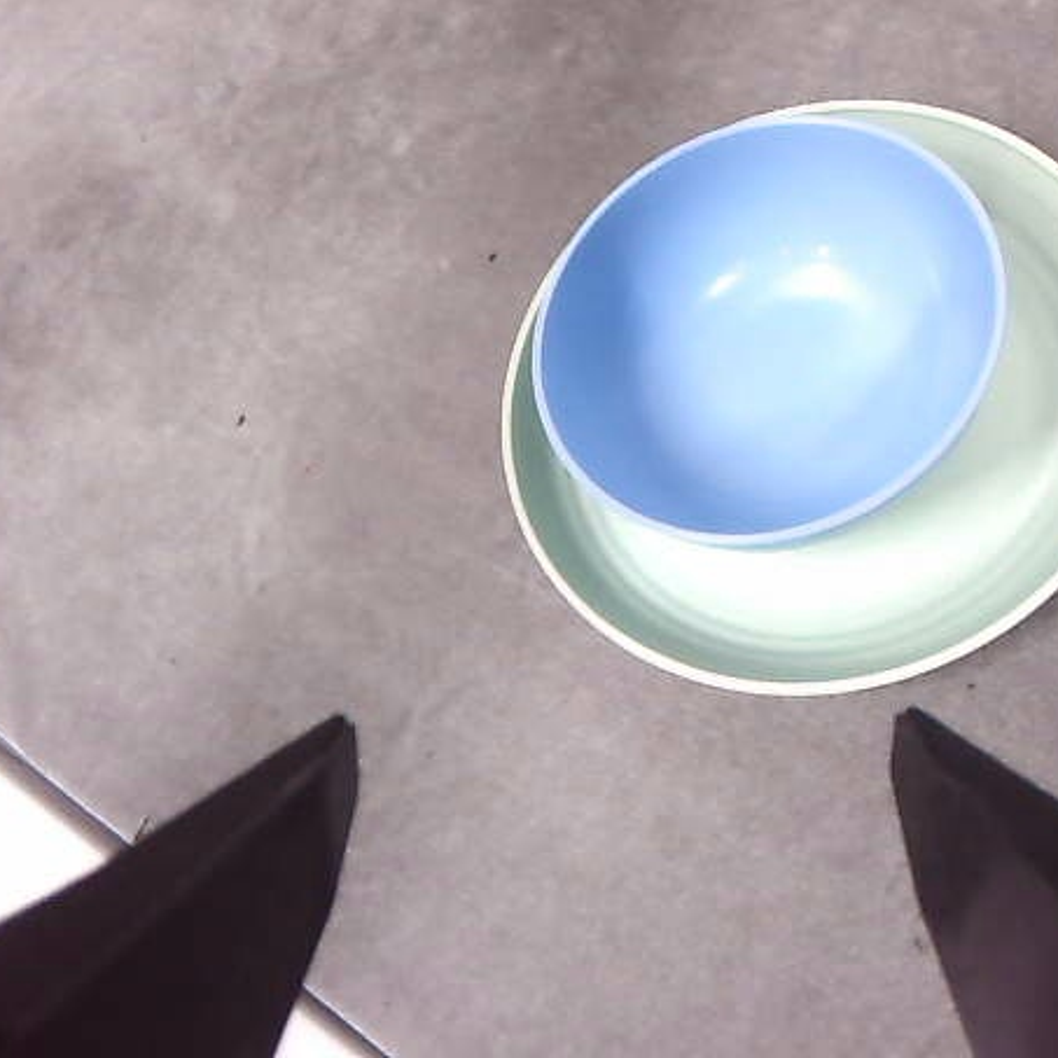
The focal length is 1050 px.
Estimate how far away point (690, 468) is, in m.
0.341
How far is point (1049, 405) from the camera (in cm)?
32.3
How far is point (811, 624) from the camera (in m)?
0.323
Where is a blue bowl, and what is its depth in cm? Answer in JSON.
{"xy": [769, 323], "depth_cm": 36.9}
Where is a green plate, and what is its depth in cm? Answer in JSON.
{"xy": [1026, 498], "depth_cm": 31.4}
